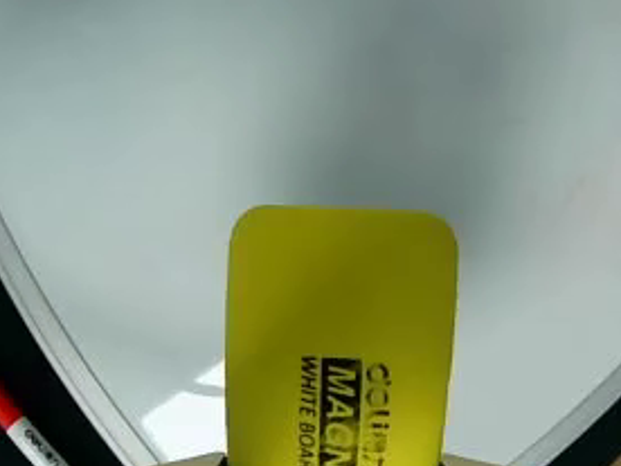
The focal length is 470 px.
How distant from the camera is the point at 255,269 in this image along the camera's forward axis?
0.098 metres

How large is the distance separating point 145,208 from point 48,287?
0.214ft

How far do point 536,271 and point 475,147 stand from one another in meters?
0.070

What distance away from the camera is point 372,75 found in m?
0.222

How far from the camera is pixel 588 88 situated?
227 mm

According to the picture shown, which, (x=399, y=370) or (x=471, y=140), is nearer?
(x=399, y=370)

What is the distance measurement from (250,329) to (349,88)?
159 mm

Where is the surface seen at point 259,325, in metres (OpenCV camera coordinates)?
(-0.010, 0.018, 0.093)

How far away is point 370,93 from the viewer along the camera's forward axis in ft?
0.726

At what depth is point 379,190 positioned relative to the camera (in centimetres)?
21.9

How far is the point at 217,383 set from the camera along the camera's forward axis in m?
0.211

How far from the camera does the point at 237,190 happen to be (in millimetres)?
216

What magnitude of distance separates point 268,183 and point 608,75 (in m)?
0.206

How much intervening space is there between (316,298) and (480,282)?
0.147 m

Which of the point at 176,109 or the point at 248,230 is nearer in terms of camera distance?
the point at 248,230

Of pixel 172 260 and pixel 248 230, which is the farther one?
pixel 172 260

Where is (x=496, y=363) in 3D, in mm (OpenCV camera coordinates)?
(92, 64, 217)

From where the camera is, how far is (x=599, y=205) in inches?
8.80

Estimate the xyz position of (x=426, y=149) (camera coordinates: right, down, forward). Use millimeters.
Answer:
(55, -40, 221)

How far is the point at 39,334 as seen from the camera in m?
0.209

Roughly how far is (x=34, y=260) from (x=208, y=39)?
14.0cm
